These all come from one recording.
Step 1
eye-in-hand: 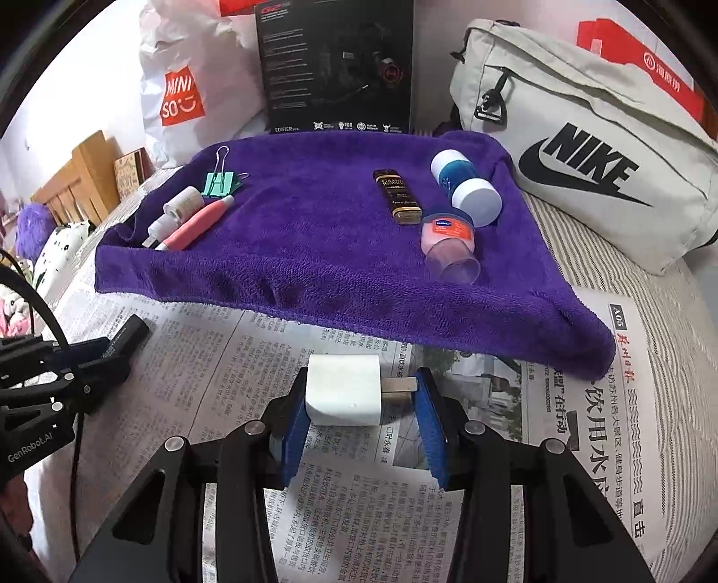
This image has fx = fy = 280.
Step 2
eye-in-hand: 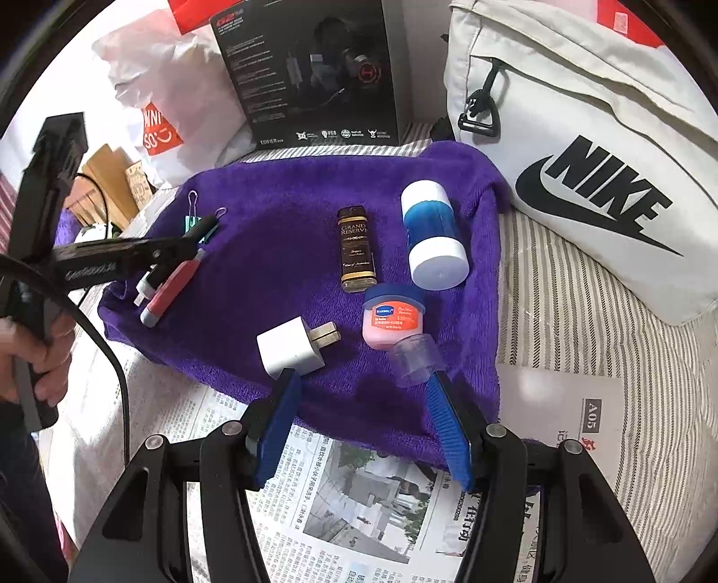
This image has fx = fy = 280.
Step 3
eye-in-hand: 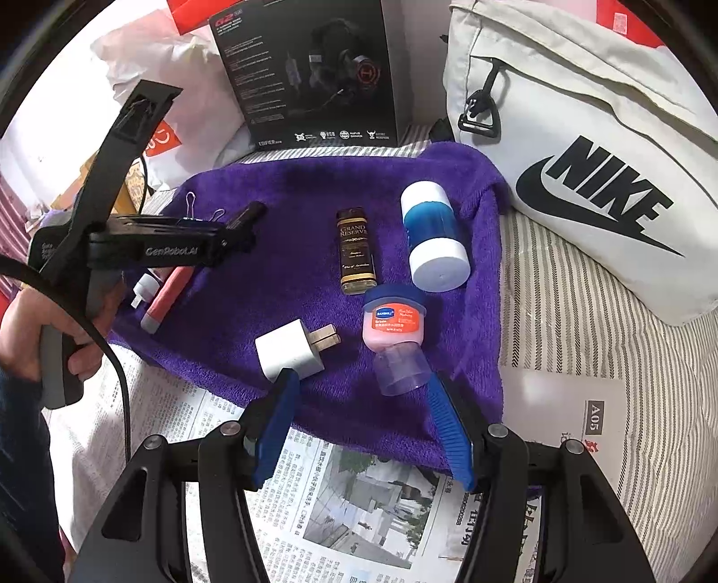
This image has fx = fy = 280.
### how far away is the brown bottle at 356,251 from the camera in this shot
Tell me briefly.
186 millimetres.

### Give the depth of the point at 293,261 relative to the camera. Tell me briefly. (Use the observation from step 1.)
The camera is 123 millimetres from the point at 293,261.

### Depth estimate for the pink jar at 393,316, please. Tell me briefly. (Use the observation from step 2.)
Looks like 147 millimetres.

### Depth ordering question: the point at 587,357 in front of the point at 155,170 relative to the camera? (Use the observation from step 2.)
Yep

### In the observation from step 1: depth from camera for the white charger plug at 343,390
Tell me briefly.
The white charger plug at 343,390 sits about 96 millimetres away.

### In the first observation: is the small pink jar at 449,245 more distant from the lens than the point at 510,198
Nope

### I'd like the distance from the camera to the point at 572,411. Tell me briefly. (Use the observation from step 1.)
It's roughly 106 millimetres from the lens.

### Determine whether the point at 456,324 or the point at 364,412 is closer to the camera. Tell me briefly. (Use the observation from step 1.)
The point at 364,412 is closer.

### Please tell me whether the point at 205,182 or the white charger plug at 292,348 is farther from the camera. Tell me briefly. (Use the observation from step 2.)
The point at 205,182, by depth.

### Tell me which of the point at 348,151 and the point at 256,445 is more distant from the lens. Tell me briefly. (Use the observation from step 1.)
The point at 348,151, by depth.

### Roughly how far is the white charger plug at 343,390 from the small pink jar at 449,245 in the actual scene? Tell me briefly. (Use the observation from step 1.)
Close to 95 millimetres.

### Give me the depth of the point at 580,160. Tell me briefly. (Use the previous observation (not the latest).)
The point at 580,160 sits about 123 millimetres away.

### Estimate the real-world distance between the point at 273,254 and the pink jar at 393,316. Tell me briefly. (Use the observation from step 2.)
About 122 millimetres.

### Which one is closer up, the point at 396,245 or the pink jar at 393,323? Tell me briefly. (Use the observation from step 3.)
The pink jar at 393,323 is closest.

